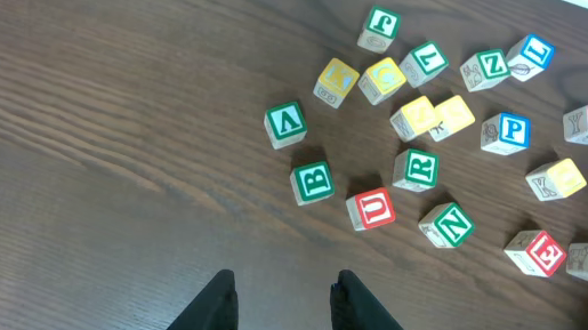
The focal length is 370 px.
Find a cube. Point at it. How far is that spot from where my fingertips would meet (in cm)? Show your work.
Where the fingertips would meet: at (279, 291), depth ≈ 9.5 cm
Cube: at (534, 251), depth ≈ 32.4 cm
Ahead = object depth − fingertip depth = 32.4 − 9.5 = 22.9 cm
Right of the fingertips ≈ 22.3 cm
Down from the fingertips ≈ 4.7 cm
Straight-line distance = √(ahead² + right² + down²) = √(22.9² + 22.3² + 4.7²) = 32.3 cm
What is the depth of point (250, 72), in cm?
37.1
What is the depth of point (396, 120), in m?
0.359
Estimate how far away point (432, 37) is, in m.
0.400
